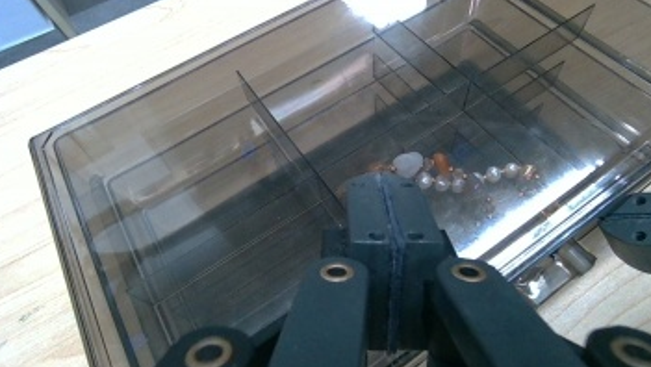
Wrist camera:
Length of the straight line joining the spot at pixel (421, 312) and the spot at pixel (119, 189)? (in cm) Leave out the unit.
15.1

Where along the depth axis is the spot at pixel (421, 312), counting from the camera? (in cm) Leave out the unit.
7.9

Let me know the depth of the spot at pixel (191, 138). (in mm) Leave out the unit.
189

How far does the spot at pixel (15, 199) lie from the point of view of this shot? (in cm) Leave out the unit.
25.7

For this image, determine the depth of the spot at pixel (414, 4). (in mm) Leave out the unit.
208

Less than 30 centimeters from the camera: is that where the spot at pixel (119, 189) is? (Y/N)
Y.

